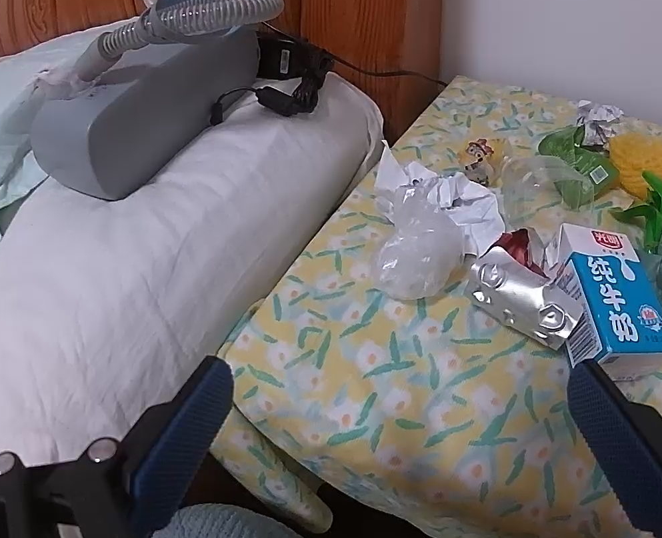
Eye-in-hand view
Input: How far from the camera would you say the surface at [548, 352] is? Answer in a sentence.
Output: The distance from the camera to the surface at [548, 352] is 24.3 cm.
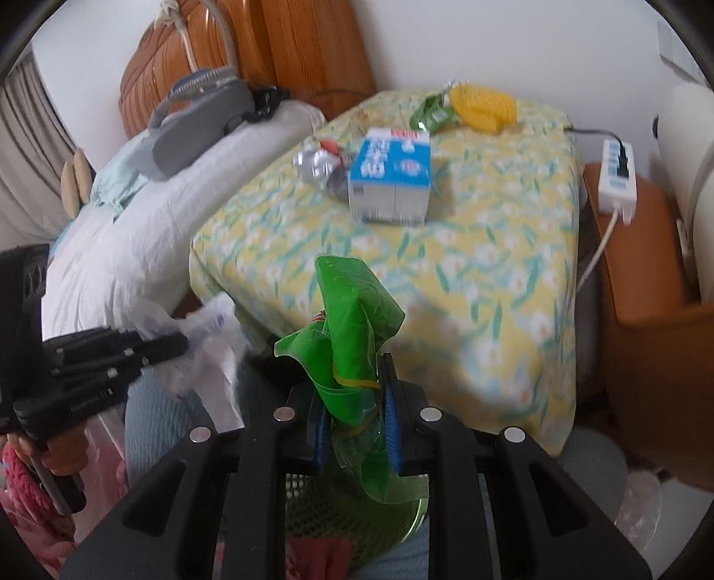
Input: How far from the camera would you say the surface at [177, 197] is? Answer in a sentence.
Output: The distance from the camera to the surface at [177, 197] is 31.9 cm.
